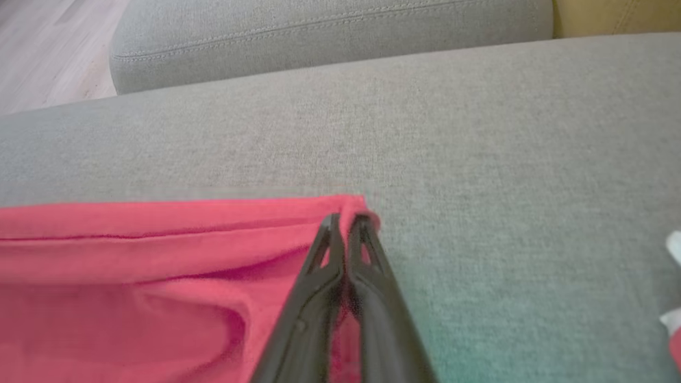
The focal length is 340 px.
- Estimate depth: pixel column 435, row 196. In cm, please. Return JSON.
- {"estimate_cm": 16.3}
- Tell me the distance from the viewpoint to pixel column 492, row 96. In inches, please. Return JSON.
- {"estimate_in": 7.9}
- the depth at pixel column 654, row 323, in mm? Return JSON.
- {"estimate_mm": 117}
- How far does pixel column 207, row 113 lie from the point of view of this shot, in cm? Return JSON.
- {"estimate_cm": 24.4}
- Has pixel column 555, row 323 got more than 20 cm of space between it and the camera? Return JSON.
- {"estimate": false}
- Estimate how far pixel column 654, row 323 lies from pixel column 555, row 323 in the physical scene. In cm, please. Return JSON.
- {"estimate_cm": 3.5}
